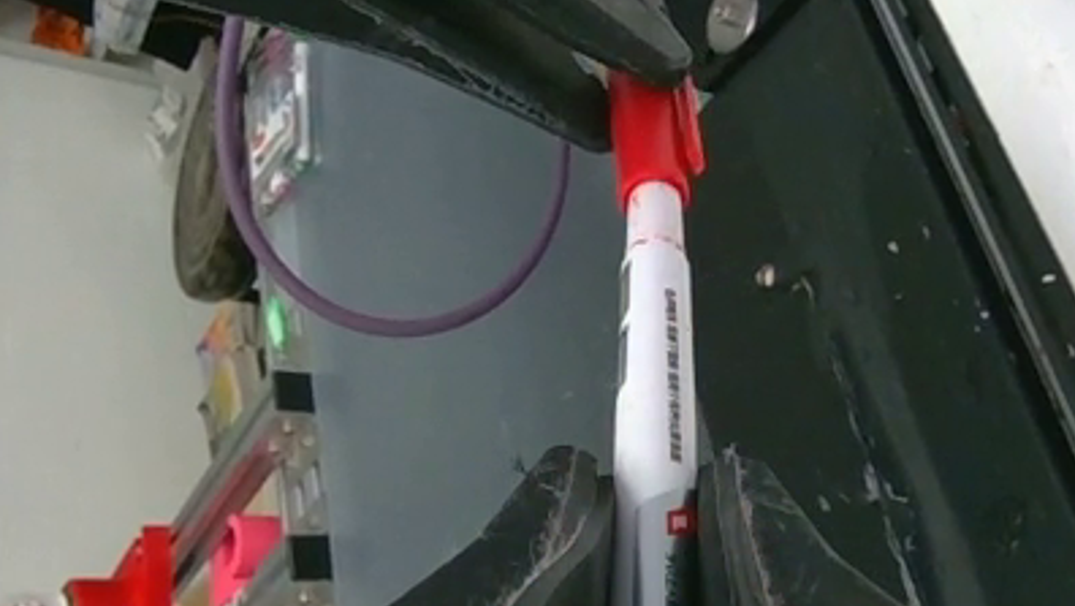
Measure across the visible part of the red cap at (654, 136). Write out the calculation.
Real span: about 1.4 cm
Endpoints: (612, 140), (698, 132)
Apparent span = sqrt((698 - 612)^2 + (140 - 132)^2) = 86 px
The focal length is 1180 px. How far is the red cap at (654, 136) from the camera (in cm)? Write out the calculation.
Distance from the camera = focal length * real span / apparent span = 1180 * 1.4 / 86 = 19.2 cm
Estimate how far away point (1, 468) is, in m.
2.391
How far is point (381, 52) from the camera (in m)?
0.185
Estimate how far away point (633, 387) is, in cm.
14.9
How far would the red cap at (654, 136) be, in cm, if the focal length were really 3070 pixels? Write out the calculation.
Distance from the camera = focal length * real span / apparent span = 3070 * 1.4 / 86 = 50.0 cm
